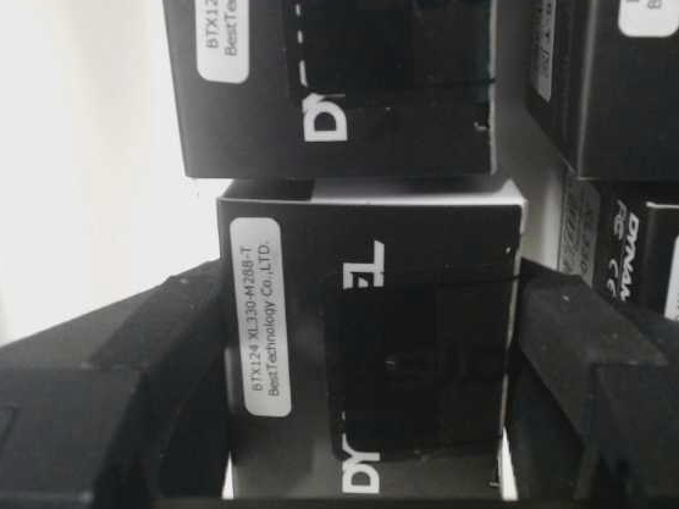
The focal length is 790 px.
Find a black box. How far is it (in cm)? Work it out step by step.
Pixel: (368, 305)
Opposite edges: (230, 337), (508, 337)
Size in the image = 508 − 230 = 278 px
Physical size ≈ 4.4 cm
Depth = focal length × physical size / size in the image = 790 × 4.4 / 278 = 12.5 cm
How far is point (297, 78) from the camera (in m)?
0.12
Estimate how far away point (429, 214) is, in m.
0.11
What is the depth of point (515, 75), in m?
0.16
